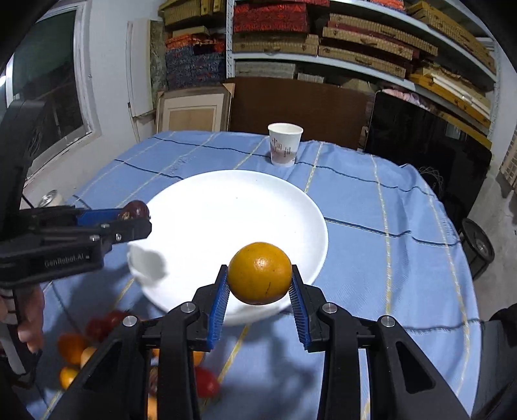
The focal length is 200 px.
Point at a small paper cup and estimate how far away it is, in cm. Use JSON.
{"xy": [284, 134], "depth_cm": 36.4}
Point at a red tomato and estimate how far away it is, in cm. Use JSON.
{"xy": [207, 384], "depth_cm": 12.3}
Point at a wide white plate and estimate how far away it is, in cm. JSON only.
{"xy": [209, 215], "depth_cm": 29.8}
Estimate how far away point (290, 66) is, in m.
0.944
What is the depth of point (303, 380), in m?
0.142
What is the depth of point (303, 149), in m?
0.487
